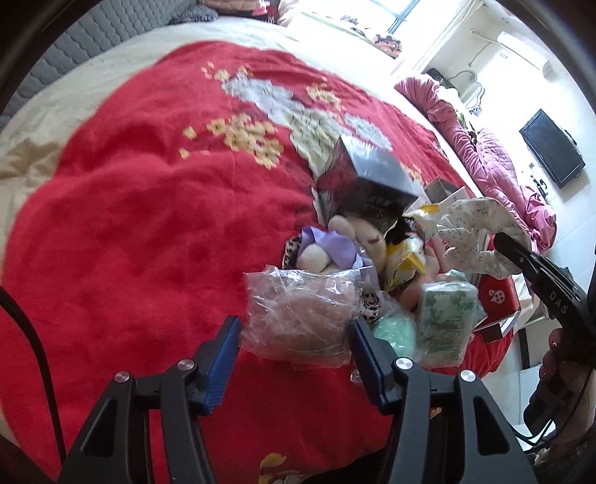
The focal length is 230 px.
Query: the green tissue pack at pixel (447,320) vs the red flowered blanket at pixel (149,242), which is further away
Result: The green tissue pack
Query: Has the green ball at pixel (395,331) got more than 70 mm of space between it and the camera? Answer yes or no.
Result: Yes
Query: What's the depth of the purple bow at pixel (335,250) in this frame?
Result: Approximately 160 mm
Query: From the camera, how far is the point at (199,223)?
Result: Approximately 156 mm
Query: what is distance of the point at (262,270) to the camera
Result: Approximately 167 mm
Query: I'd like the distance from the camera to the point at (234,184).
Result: Approximately 185 mm
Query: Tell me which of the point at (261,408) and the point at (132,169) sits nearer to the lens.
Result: The point at (261,408)
